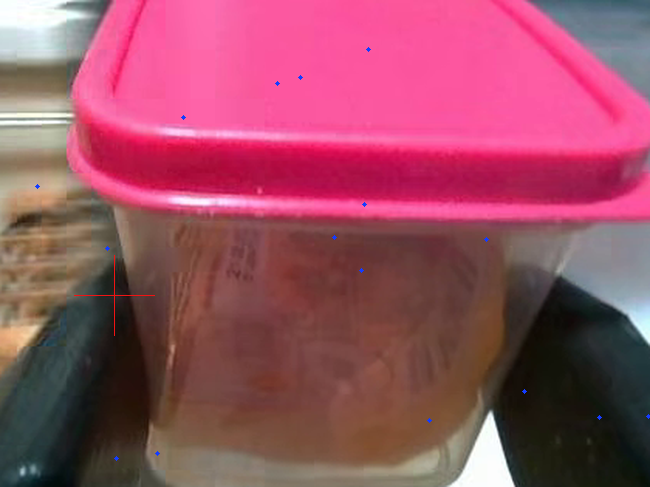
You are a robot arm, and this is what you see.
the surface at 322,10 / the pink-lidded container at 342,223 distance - 49 mm
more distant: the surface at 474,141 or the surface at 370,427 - the surface at 370,427
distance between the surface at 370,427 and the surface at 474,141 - 52 mm
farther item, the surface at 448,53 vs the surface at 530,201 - the surface at 448,53
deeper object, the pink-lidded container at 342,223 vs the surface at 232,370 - the surface at 232,370
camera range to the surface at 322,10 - 97 mm
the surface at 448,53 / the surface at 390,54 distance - 8 mm
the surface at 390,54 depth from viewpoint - 85 mm
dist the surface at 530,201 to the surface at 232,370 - 46 mm
